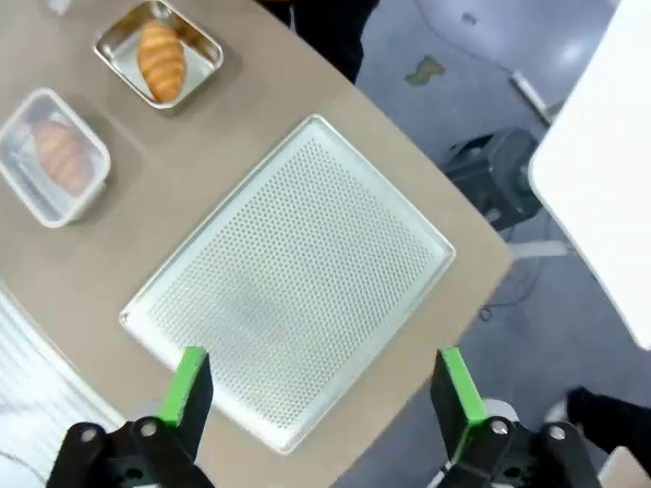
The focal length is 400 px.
Prompt: How much distance separates the camera from the perforated tray located at <299, 292>, in centimeters? Tell me briefly.
Response: Maybe 55cm.

Prompt: How much distance separates the camera from the spot at pixel <24, 112>, in centimeters? Tell me briefly.
Response: Maybe 42cm.

Prompt: How much distance separates the camera from the spot at pixel <31, 84>, in centimeters? Tell me briefly.
Response: Maybe 47cm.

Prompt: How much distance separates the camera from the spot at pixel <457, 395>, in centimeters? Tell me briefly.
Response: Maybe 11cm.

